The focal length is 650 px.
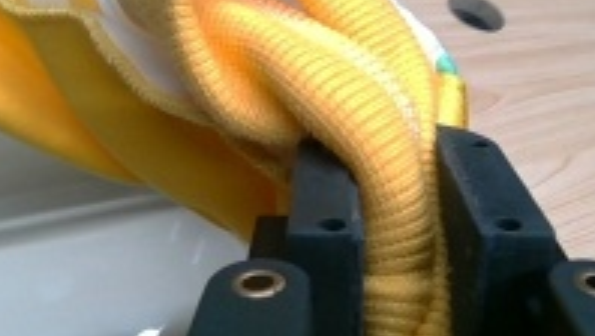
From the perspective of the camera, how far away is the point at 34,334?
27.1cm

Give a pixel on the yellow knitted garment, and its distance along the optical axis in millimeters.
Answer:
(353, 130), 92 millimeters

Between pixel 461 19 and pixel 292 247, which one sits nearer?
pixel 292 247

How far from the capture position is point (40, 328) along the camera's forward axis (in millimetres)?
273

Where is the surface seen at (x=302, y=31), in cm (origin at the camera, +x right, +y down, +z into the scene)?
(0.1, -2.1, 9.8)

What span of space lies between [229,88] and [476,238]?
0.042m

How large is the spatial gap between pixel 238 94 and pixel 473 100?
1.214 ft

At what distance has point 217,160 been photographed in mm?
137

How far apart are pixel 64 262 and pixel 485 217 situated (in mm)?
251

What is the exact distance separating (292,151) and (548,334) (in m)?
0.048

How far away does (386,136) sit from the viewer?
0.304 ft

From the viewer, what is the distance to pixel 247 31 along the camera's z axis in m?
0.097

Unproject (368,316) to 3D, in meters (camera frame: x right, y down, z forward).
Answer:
(0.010, 0.021, 0.092)

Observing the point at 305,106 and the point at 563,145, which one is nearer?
the point at 305,106

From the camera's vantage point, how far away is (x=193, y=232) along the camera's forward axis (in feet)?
1.050

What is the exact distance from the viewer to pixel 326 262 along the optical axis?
0.255 ft

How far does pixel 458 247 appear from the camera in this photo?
8.7 centimetres

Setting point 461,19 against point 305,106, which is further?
point 461,19
